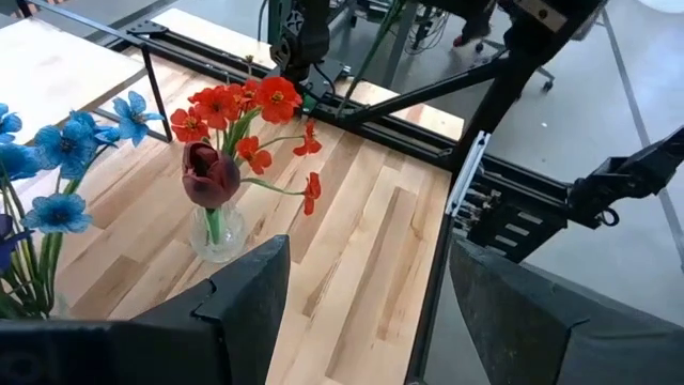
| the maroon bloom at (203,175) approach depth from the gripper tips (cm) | 9.8 |
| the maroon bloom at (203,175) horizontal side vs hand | left |
